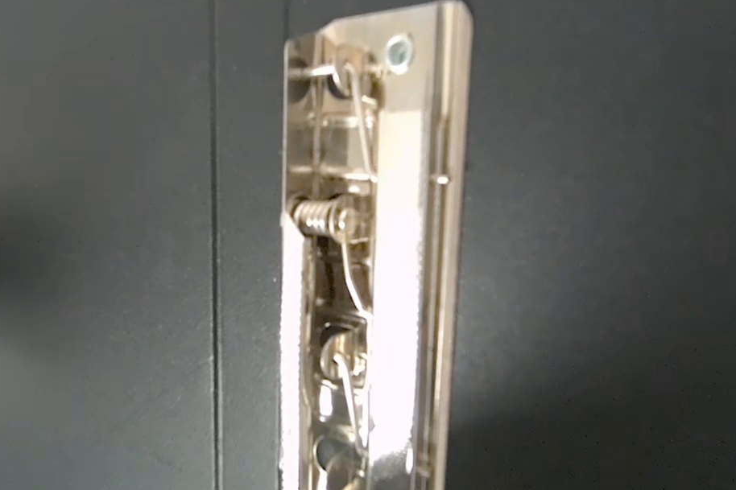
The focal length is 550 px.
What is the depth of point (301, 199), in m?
0.102
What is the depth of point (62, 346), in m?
0.163
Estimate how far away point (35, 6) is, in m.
0.150
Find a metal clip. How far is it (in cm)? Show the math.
Pixel: (373, 73)
Edges: (281, 297), (454, 302)
Size in pixels = √((454 − 281)² + (302 − 297)²) = 173 px
True size ≈ 3.2 cm
Depth = focal length × true size ÷ size in pixels = 550 × 3.2 ÷ 173 = 10.2 cm
